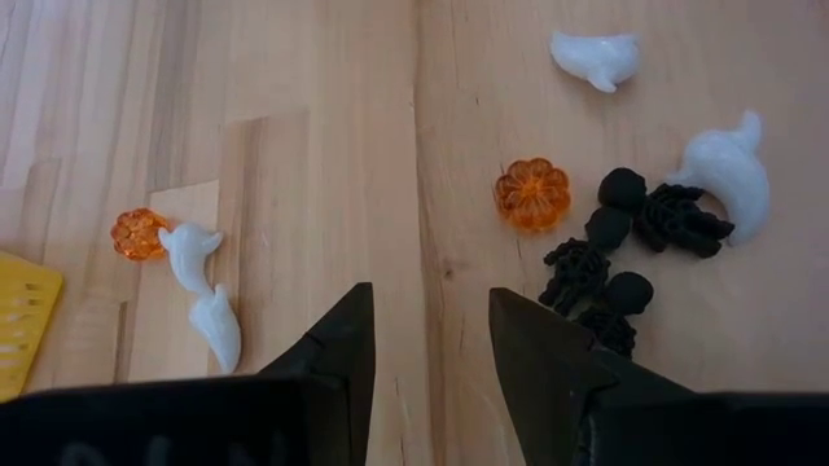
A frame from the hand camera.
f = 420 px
Q1. From the gripper camera's point of view, where exactly is the orange pumpkin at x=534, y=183? Please answer with x, y, z in mm using the axes x right, y up, z forward.
A1. (36, 17, 130)

